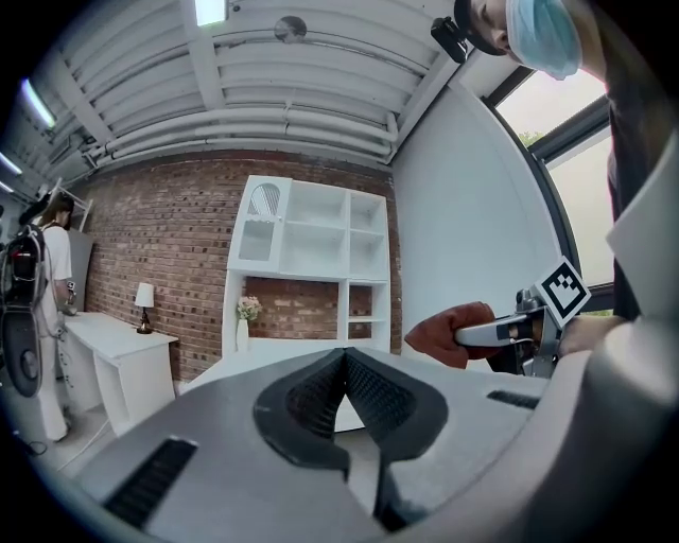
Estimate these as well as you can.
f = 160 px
<question>Which lies at the greater depth: the point at (357,180) or the point at (449,278)?</question>
<answer>The point at (357,180).</answer>
<question>How far off is the point at (436,353) from the point at (201,295)?</question>
<answer>144.9 centimetres.</answer>
<question>Locate the cloth and estimate the distance from the camera (cm).</question>
<answer>(452,327), 20.1 centimetres</answer>
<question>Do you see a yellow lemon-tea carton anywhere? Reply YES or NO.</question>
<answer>NO.</answer>
